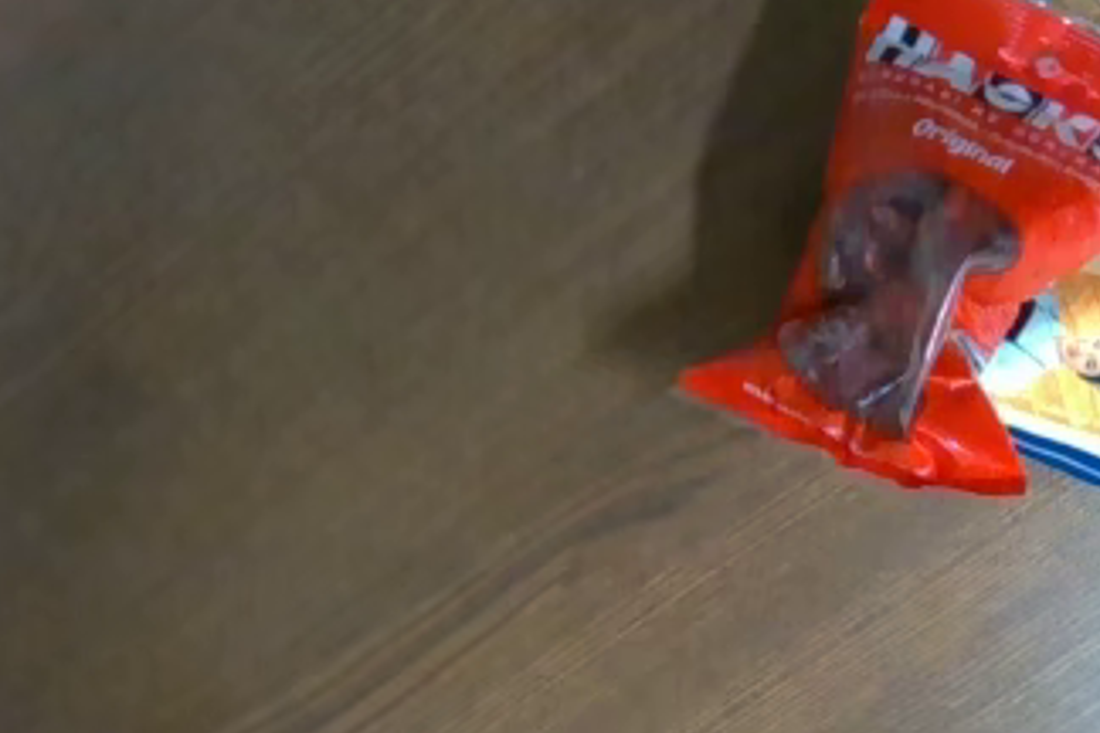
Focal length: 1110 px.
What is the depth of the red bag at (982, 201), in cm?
32.5
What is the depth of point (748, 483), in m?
0.396
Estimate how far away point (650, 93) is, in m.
0.386
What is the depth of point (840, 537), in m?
0.396
